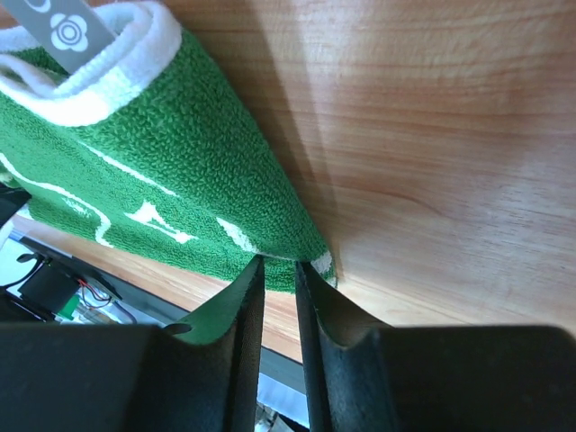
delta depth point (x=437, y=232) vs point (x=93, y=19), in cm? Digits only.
2.2
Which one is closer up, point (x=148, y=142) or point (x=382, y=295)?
point (x=148, y=142)
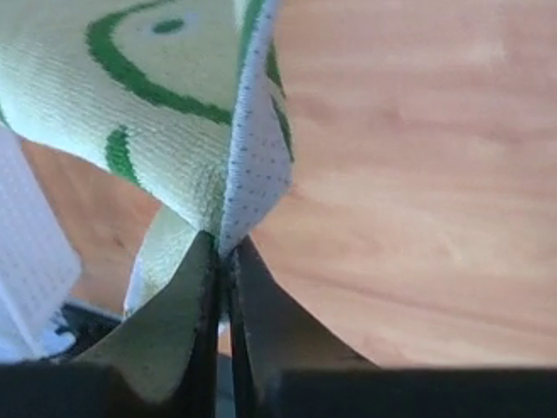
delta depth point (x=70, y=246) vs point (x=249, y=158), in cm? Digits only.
60.1
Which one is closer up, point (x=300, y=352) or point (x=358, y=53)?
point (x=300, y=352)
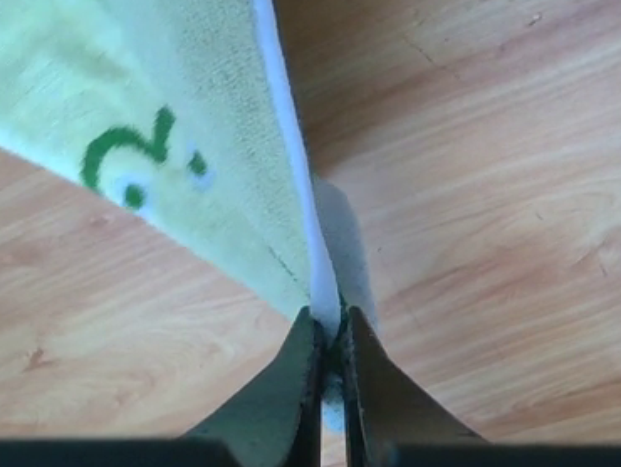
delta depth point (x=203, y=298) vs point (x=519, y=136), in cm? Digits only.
7.2
